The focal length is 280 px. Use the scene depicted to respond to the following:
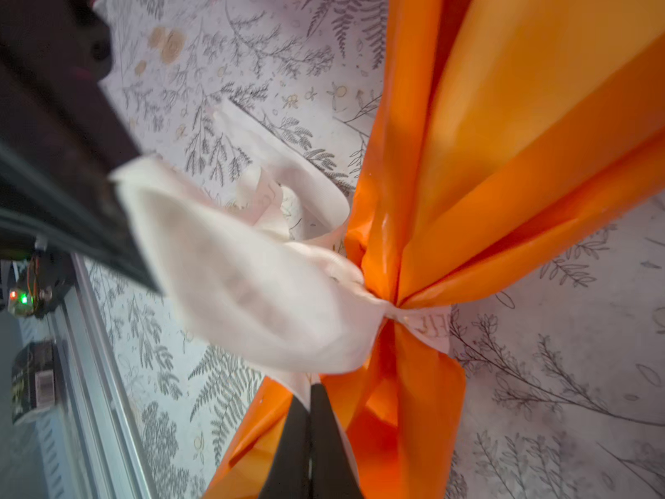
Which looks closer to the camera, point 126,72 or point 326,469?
point 326,469

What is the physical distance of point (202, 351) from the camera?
0.22 m

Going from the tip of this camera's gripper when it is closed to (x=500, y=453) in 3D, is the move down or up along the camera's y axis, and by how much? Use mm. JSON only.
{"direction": "down", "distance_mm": 42}

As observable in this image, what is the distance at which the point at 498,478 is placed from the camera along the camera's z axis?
5.54 inches

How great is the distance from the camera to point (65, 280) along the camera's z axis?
293mm

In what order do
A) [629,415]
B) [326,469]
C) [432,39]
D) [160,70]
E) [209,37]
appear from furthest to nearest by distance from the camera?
[160,70] > [209,37] > [629,415] > [432,39] > [326,469]

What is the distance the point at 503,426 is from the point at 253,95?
27.2cm

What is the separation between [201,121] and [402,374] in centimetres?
26.6

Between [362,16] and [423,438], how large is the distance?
0.25 metres

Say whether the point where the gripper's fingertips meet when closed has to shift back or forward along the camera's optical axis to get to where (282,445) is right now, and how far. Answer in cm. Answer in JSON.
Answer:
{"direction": "back", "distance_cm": 2.7}

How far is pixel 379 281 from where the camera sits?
116 mm

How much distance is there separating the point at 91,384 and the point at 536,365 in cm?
36.3

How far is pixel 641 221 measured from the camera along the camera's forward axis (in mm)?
136

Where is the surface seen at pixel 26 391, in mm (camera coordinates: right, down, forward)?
(-299, 130, 252)

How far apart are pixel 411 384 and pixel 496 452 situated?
0.07m

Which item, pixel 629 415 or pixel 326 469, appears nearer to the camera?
pixel 326 469

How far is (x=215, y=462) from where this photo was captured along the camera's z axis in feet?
0.65

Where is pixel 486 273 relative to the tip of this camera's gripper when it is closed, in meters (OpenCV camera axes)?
(0.059, -0.041, 0.002)

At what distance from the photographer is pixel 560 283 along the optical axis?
143mm

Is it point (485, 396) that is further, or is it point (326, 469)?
point (485, 396)

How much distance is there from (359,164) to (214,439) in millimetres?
212

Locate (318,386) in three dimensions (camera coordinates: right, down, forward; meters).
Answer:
(-0.005, 0.041, 0.091)

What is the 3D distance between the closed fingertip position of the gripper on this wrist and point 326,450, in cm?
2.9

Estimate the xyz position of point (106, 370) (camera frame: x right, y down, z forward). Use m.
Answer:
(-0.219, 0.109, 0.256)

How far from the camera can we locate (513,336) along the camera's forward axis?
14.7 cm

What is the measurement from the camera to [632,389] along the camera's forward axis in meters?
0.13

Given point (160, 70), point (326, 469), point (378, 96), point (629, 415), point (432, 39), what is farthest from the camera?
point (160, 70)
